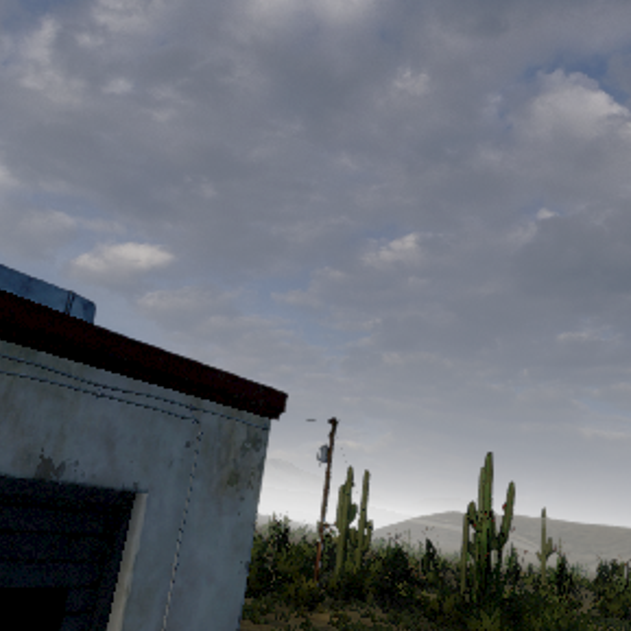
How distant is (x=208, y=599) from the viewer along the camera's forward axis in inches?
236

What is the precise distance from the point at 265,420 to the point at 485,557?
88.7 ft

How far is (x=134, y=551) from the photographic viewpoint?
534 centimetres

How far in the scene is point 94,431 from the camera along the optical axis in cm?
505

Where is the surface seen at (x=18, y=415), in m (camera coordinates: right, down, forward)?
(-1.88, 0.62, 4.56)

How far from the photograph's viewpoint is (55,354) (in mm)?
4748

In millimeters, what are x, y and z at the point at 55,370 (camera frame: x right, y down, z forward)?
(-1727, 344, 4762)

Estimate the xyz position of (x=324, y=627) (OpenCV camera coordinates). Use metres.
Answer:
(0.38, 11.55, 27.50)

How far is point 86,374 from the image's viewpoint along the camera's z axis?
4.99 m

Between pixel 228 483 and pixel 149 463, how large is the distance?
956 millimetres

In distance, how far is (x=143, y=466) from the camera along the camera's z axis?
5419 mm

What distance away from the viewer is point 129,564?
5.33 metres

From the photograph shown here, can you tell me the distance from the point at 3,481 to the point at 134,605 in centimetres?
144

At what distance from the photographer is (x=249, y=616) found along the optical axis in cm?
2643

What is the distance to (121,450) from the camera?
17.2 feet
